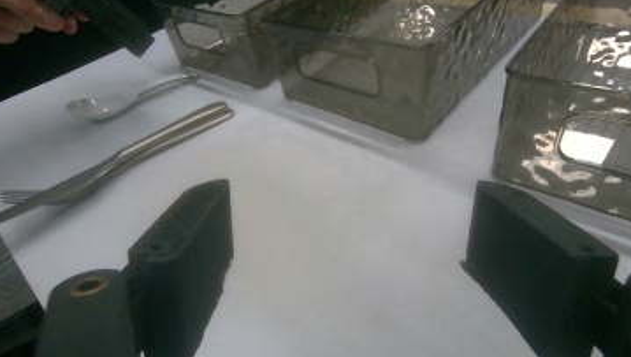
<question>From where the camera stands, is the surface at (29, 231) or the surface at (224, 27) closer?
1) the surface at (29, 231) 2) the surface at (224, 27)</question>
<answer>1</answer>
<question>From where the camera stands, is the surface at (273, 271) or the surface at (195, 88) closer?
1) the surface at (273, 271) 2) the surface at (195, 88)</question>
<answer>1</answer>
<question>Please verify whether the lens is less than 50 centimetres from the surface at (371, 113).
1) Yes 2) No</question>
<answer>1</answer>
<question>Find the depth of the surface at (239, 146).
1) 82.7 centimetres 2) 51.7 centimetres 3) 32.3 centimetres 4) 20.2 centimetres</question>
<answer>3</answer>
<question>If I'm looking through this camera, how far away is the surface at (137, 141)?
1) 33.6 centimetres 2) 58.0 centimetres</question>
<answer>1</answer>
